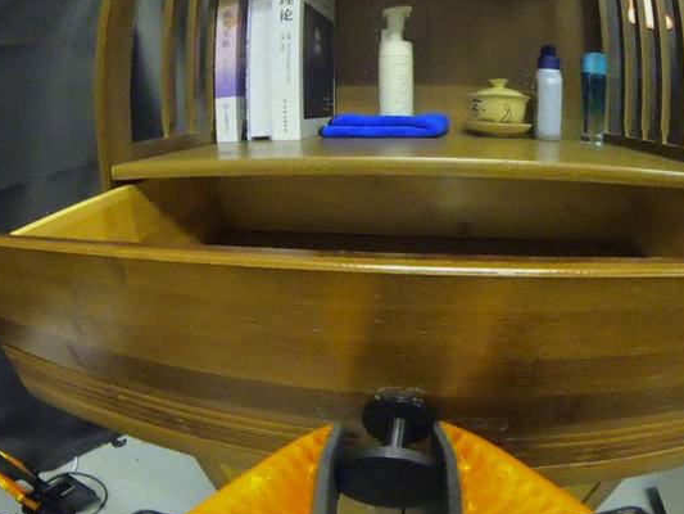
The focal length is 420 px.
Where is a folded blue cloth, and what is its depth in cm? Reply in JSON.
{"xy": [384, 126], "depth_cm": 46.2}
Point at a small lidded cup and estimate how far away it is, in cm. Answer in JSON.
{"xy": [498, 108], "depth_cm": 47.1}
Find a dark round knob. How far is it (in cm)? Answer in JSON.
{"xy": [390, 470], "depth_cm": 10.8}
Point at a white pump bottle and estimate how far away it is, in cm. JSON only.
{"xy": [394, 63], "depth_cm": 48.2}
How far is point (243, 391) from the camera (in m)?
0.147
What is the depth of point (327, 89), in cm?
54.8
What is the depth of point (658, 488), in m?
0.594
